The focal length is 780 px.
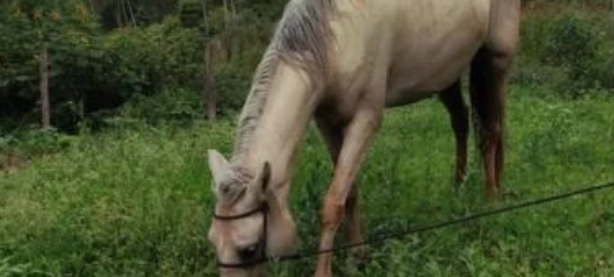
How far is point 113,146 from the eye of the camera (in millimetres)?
8036

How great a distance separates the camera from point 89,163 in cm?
716

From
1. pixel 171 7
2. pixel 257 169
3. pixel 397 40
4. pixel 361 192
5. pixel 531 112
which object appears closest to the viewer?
pixel 257 169

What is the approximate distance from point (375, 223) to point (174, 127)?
677 cm

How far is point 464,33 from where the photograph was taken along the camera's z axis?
4998mm

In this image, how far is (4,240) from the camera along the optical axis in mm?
4980

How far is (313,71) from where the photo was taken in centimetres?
393

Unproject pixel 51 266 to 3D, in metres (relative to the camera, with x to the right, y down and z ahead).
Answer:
(-1.46, 0.73, 4.50)

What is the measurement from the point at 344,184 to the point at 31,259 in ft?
6.57

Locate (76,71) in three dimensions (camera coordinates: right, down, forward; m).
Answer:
(-4.26, -1.24, 14.54)

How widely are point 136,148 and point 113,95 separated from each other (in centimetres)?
800

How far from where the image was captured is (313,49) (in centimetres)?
397

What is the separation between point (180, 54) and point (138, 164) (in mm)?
10292

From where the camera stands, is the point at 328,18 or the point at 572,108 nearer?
the point at 328,18

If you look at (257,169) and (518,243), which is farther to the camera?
(518,243)

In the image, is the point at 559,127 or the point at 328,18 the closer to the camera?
the point at 328,18

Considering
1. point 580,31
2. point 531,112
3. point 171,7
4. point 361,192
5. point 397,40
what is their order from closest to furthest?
1. point 397,40
2. point 361,192
3. point 531,112
4. point 580,31
5. point 171,7

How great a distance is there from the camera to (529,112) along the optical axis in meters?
9.24

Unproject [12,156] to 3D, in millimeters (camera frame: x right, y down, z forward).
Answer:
(-3509, 214, 9400)

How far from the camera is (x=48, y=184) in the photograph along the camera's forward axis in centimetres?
628

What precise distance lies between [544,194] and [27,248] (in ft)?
11.6

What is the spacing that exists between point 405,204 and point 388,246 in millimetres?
1136

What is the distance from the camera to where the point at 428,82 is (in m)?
4.85
